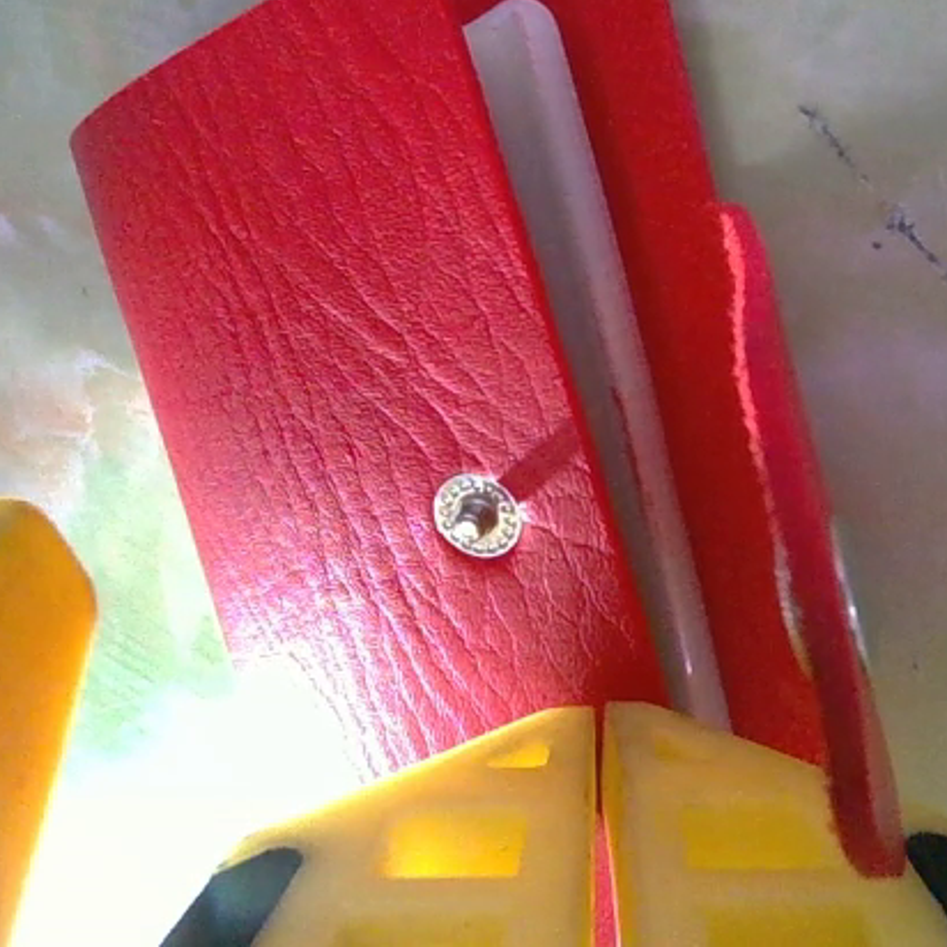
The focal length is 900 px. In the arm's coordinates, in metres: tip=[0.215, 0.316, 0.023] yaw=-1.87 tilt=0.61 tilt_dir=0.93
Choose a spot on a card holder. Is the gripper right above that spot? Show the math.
Card holder: pixel (364, 327)
Spot straight below the gripper: (661, 692)
Error right in the picture ≈ -0.024 m
Error up in the picture ≈ 0.043 m
Picture right, in the arm's axes = (cos(yaw), sin(yaw)) = (cos(-1.87), sin(-1.87)) = (-0.295, -0.956)
Picture up, in the arm's axes = (-sin(yaw), cos(yaw)) = (0.956, -0.295)
Move = error right · picture right + error up · picture up = -0.024 · (-0.295, -0.956) + 0.043 · (0.956, -0.295) = (0.048, 0.010) m
New position = tip + move = (0.215, 0.316) + (0.048, 0.010) = (0.263, 0.326) m
Length of the move = √(0.048² + 0.010²) = 0.049 m
Lined up (within 0.02 m)? 0.049 ≥ 0.02, so no
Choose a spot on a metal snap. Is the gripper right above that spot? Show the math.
Metal snap: pixel (474, 516)
Spot straight below the gripper: (661, 692)
Error right in the picture ≈ -0.012 m
Error up in the picture ≈ 0.025 m
Picture right, in the arm's axes = (cos(yaw), sin(yaw)) = (cos(-1.87), sin(-1.87)) = (-0.295, -0.956)
Picture up, in the arm's axes = (-sin(yaw), cos(yaw)) = (0.956, -0.295)
Move = error right · picture right + error up · picture up = -0.012 · (-0.295, -0.956) + 0.025 · (0.956, -0.295) = (0.027, 0.004) m
New position = tip + move = (0.215, 0.316) + (0.027, 0.004) = (0.242, 0.320) m
Length of the move = √(0.027² + 0.004²) = 0.027 m
Lined up (within 0.02 m)? 0.027 ≥ 0.02, so no
